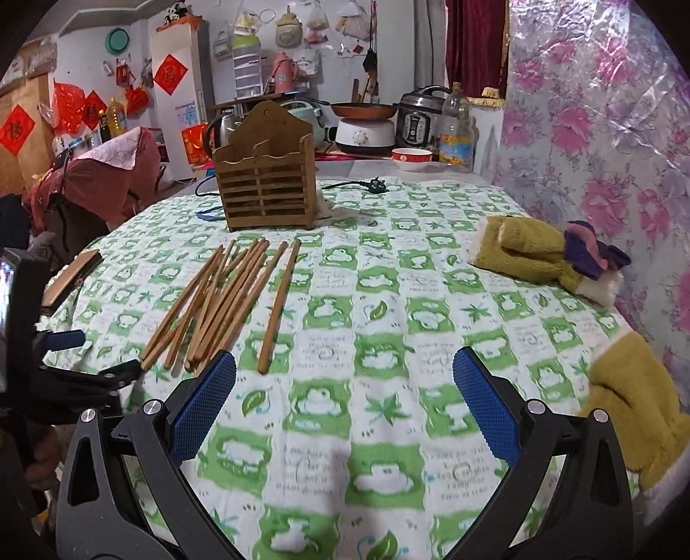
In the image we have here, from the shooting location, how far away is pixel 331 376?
18.1cm

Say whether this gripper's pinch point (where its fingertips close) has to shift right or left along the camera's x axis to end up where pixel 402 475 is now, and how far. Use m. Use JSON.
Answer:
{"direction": "right", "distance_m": 0.031}

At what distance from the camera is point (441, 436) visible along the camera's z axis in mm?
136

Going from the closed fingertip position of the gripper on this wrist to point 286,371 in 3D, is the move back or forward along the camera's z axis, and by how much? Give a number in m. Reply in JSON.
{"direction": "forward", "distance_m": 0.057}

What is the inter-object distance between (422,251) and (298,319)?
0.179m

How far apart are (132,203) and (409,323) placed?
7.168ft

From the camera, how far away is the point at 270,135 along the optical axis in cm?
36.2

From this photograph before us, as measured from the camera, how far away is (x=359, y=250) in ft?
1.059

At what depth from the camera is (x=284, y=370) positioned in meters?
0.187

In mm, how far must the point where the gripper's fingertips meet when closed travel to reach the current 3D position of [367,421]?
61

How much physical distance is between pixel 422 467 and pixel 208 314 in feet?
0.751

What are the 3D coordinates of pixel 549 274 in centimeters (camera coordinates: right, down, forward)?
(23.9, -0.2, 24.5)

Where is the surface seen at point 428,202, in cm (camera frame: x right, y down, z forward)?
(15.6, -13.7, 46.9)

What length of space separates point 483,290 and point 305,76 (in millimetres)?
2401

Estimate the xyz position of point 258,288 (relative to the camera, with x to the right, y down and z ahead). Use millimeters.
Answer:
(-91, 14, 268)

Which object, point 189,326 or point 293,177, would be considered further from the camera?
point 293,177

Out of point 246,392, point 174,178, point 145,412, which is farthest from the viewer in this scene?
point 174,178

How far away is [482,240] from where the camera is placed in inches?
11.57

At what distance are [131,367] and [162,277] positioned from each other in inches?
6.54

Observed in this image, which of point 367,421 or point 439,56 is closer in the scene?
point 367,421

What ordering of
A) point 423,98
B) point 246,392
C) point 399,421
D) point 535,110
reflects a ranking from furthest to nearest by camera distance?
point 423,98 → point 535,110 → point 246,392 → point 399,421

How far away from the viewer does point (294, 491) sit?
11.0 centimetres

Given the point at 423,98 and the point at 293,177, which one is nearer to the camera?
the point at 293,177

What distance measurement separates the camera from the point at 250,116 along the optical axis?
34.3 centimetres

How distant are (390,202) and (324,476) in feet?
1.460

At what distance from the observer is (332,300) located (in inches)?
9.87

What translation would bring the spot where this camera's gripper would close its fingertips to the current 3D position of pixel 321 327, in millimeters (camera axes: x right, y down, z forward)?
(-22, 8, 95)
